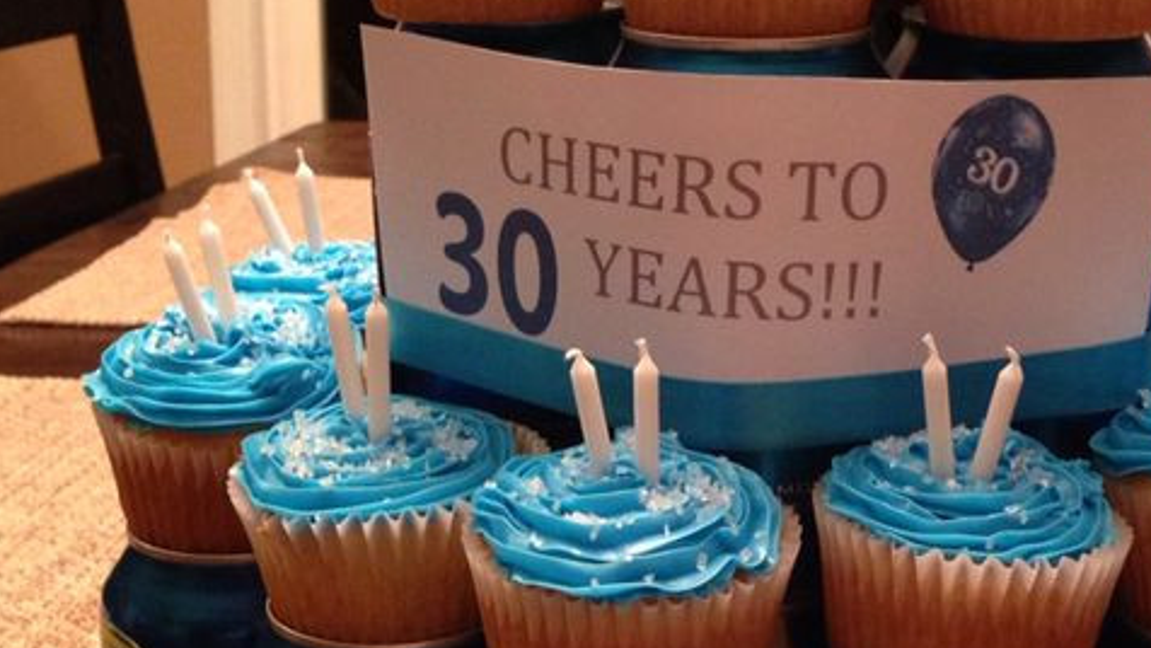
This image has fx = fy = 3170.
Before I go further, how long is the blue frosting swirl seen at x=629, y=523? Looks like 6.4cm.
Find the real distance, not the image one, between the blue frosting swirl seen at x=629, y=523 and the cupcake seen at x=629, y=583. Close to 1.7cm.
